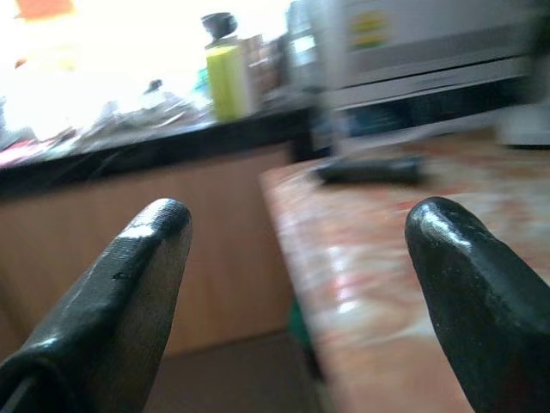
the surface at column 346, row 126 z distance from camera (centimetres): 80
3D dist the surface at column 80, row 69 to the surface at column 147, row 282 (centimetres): 110
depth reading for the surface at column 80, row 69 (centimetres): 95
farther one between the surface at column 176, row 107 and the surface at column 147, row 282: surface at column 176, row 107
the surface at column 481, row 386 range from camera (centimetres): 7
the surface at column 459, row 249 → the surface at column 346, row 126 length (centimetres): 77
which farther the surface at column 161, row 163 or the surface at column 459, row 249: surface at column 161, row 163
